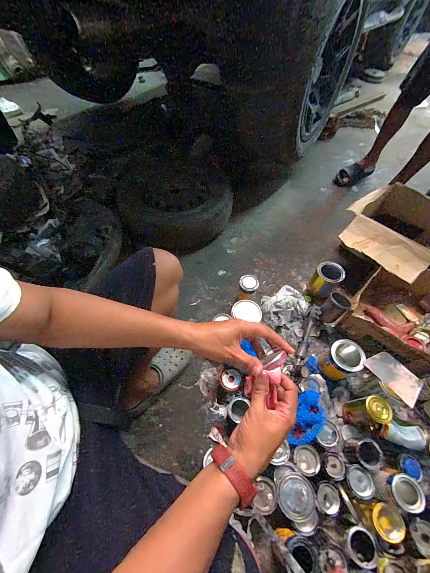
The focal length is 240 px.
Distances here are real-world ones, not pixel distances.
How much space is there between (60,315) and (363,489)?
0.842 m

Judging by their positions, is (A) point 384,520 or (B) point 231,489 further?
(A) point 384,520

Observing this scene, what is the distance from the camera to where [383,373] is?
0.715 metres

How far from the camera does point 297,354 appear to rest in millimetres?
796

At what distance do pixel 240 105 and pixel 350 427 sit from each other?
1.313 m

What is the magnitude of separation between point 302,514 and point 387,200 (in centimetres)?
132.1

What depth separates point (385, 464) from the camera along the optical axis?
658 mm

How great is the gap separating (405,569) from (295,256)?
1030 mm

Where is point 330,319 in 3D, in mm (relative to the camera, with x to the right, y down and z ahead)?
(438, 128, 897)

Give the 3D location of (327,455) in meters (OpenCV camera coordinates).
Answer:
(0.319, 0.481, 0.660)

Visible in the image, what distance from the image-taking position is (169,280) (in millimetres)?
524

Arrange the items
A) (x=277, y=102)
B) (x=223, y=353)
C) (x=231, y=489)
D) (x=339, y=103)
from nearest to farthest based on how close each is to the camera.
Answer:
(x=231, y=489) → (x=223, y=353) → (x=277, y=102) → (x=339, y=103)

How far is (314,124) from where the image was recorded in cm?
134.9

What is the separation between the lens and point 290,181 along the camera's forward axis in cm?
147.6

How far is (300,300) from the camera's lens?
98.6cm

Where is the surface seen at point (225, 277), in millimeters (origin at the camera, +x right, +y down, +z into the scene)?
(50, -36, 1093)

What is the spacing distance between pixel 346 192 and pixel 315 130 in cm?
39.2

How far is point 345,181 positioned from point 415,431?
135.1cm

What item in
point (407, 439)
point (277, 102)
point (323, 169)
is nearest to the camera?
point (407, 439)

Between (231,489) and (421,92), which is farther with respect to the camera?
(421,92)

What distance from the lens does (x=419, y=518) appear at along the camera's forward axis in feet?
1.937

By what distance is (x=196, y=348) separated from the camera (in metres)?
0.386
